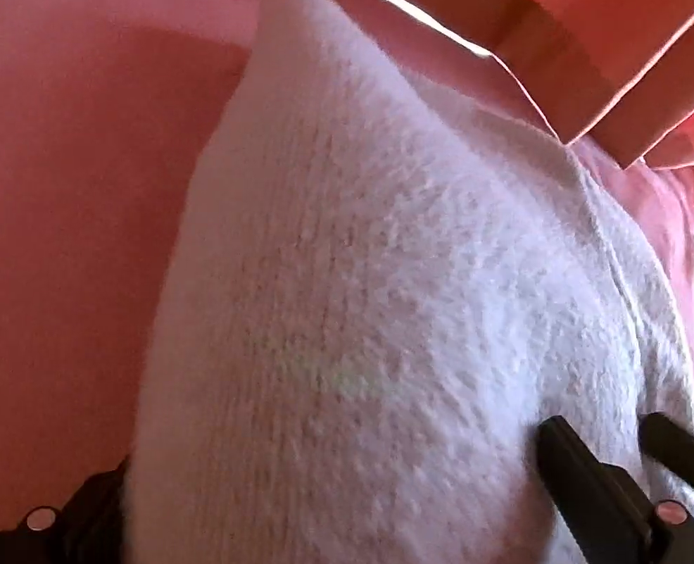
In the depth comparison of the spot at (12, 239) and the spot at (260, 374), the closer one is the spot at (260, 374).
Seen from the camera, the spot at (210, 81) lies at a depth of 18.4 cm.
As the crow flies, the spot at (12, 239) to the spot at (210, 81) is 11.6 cm.
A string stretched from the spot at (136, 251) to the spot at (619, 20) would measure 36.9 cm.
